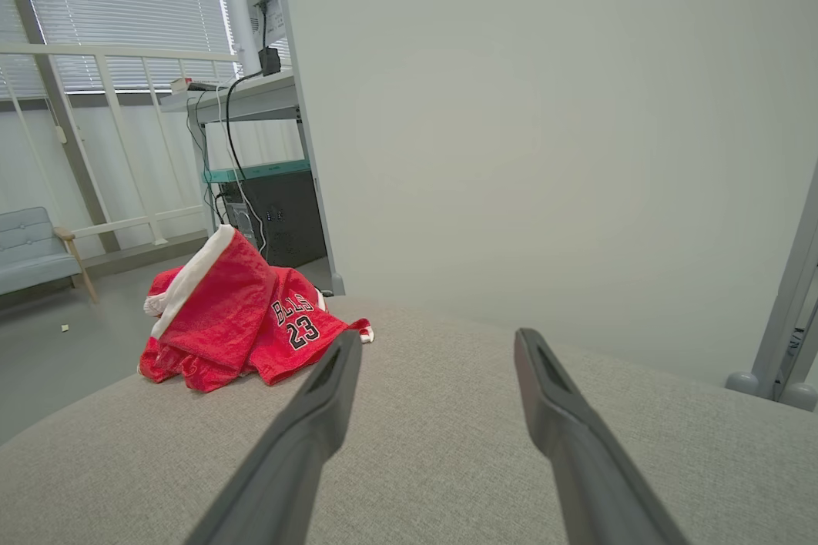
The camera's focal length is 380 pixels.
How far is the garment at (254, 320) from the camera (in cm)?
41.3
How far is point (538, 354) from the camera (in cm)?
9.3
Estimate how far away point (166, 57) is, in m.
2.176
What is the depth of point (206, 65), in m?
2.379
